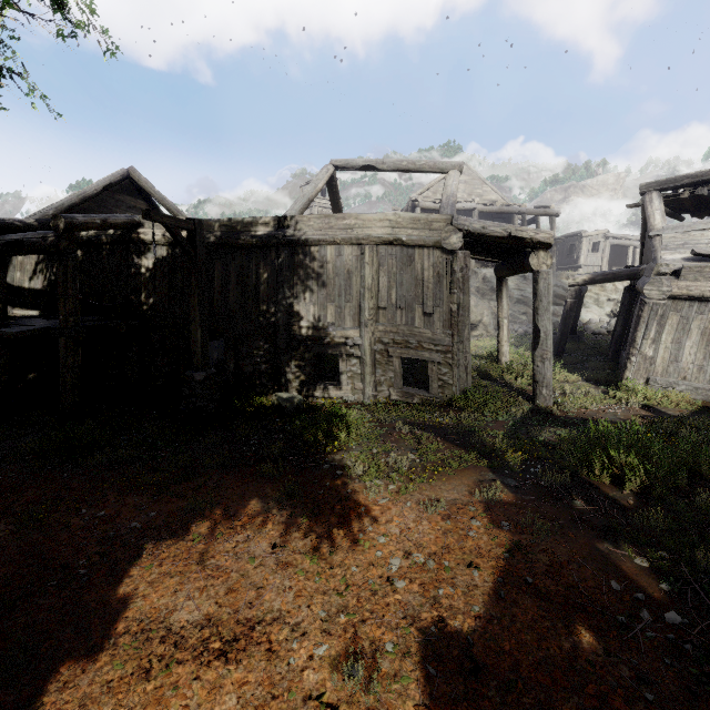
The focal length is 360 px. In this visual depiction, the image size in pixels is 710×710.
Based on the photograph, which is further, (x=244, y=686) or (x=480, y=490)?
(x=480, y=490)

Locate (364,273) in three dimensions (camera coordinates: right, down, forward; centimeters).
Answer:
(25, -217, 945)

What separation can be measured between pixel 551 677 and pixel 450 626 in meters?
0.78

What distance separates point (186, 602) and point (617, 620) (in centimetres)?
397

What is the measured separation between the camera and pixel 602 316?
25.4 m

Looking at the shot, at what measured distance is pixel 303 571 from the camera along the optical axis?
3793 millimetres

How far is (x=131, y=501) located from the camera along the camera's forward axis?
17.4 feet

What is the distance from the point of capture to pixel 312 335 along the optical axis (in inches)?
393

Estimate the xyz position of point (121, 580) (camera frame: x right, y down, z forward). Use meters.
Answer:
(-2.49, 2.41, 3.79)

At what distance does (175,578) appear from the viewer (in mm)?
3795

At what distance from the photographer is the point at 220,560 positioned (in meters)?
4.04

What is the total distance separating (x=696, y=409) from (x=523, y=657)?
8.61 meters

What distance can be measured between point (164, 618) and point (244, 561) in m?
0.89

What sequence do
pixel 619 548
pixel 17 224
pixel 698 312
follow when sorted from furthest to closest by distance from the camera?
pixel 17 224 > pixel 698 312 > pixel 619 548

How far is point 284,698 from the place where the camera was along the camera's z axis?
2.59m

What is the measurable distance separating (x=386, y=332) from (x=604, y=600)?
7.05 meters

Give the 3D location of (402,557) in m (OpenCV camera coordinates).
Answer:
(0.53, 2.28, 4.00)

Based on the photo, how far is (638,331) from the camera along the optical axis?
933 cm

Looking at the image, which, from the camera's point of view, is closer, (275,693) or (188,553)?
(275,693)

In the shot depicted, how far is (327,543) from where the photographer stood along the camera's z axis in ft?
13.9

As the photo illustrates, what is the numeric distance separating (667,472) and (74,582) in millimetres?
7959

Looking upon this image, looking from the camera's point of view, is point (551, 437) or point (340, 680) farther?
point (551, 437)

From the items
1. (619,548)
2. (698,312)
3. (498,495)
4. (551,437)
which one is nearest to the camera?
(619,548)
